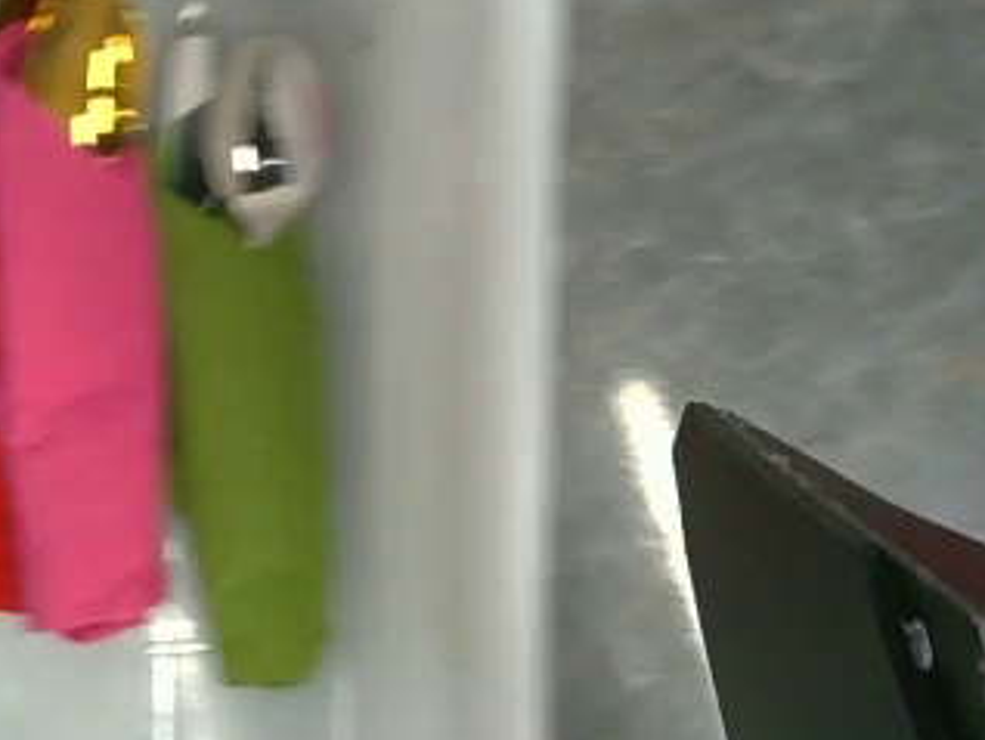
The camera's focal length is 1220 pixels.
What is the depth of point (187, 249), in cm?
41.4
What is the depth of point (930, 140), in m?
0.47
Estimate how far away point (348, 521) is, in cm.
42.1
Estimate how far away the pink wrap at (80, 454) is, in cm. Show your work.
Actual size ≈ 15.9 cm
Edge pixels: (69, 144), (88, 640)
Size in the image = √((88 − 69)² + (640 − 144)²) = 496 px
Depth = focal length × actual size ÷ size in the image = 1220 × 15.9 ÷ 496 = 39.1 cm
